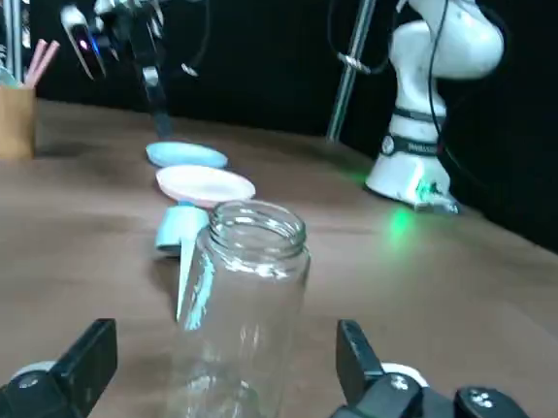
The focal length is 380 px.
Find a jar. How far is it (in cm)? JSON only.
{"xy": [250, 263], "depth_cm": 20.3}
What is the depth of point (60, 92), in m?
1.218
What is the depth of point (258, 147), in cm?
115.0
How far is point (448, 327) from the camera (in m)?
0.441
